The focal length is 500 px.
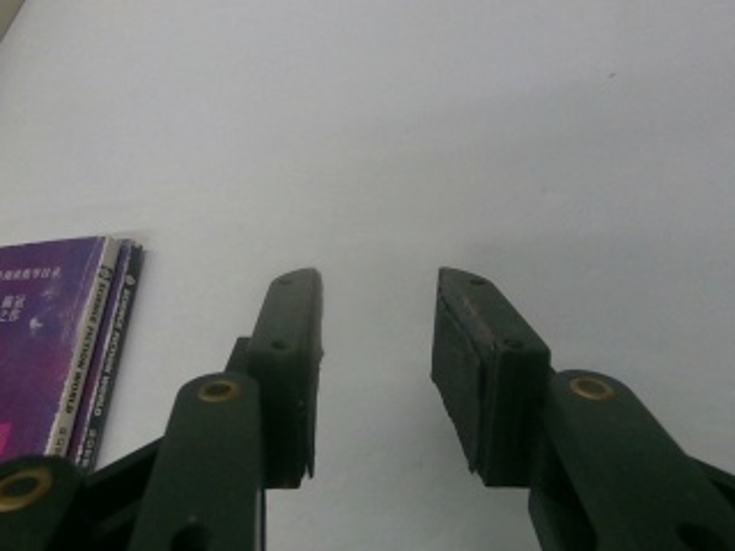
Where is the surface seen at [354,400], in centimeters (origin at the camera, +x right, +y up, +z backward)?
(-0.4, -3.6, -14.3)

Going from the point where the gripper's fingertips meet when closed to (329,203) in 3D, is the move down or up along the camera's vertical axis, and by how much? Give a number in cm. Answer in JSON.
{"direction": "up", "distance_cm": 3.1}

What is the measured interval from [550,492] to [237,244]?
13.6cm

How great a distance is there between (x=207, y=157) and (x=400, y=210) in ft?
0.29

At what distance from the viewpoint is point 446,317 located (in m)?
0.10

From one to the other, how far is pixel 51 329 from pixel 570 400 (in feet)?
0.54

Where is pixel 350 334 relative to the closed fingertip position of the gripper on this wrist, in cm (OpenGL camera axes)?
(-0.6, -1.1, -3.8)

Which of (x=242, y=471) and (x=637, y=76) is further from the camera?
(x=637, y=76)

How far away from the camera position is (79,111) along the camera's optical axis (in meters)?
0.24

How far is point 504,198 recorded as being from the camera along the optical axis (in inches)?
5.91

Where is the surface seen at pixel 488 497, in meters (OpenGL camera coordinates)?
(0.029, -0.054, -0.123)

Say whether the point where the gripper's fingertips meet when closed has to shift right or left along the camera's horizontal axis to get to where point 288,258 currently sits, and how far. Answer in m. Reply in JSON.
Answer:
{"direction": "left", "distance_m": 0.028}

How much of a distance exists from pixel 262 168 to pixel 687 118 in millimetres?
135

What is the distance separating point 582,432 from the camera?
6.4cm

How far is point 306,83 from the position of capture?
0.642ft

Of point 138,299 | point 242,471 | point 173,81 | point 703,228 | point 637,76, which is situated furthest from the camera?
point 173,81

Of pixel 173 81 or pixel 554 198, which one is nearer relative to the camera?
pixel 554 198

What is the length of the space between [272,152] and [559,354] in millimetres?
123

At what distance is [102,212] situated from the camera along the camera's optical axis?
21.1cm

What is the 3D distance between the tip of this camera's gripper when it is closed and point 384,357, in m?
0.04

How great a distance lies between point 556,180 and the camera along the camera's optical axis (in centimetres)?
14.7

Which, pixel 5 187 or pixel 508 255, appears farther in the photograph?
pixel 5 187

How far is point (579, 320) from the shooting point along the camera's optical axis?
13.1 centimetres

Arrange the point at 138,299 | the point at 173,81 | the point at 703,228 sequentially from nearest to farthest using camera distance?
the point at 703,228
the point at 138,299
the point at 173,81

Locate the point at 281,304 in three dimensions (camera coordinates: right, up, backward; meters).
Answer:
(-0.016, -0.005, -0.089)

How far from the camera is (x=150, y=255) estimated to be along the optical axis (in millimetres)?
191

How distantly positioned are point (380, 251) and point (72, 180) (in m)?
0.16
